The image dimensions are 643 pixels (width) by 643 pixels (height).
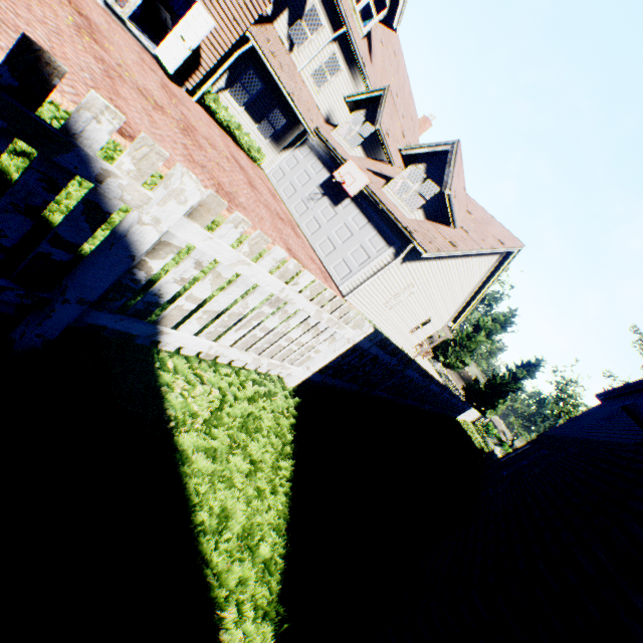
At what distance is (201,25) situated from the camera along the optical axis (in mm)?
10852

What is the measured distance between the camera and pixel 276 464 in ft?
9.66

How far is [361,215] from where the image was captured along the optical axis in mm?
13898

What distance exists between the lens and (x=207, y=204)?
68.2 inches

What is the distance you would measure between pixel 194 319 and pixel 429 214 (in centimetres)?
1300

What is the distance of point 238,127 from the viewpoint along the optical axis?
1503 cm

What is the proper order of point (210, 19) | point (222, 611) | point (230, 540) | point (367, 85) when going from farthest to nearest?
point (367, 85) > point (210, 19) > point (230, 540) > point (222, 611)

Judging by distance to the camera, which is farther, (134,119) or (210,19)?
(210,19)

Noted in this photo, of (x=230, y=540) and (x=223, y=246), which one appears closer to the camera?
(x=223, y=246)

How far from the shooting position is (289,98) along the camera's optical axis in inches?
560

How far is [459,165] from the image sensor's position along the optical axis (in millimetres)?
12922

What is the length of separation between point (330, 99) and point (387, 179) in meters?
5.62

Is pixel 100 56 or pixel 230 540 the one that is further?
pixel 100 56

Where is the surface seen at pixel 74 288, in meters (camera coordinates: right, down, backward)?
(-1.28, -0.17, -1.67)

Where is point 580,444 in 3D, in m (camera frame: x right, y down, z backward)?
(6.93, 3.30, -8.61)

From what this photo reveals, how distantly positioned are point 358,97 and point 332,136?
6.60 feet

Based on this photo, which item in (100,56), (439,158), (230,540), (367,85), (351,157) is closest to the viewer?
(230,540)

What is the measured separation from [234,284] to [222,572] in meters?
1.78

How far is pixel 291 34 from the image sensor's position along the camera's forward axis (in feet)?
52.6

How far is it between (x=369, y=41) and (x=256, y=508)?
2090 cm

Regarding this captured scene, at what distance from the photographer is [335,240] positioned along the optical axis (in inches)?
557

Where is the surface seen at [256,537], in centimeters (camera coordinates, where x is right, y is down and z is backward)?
(-46, 154, -229)

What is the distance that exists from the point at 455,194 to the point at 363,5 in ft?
31.5
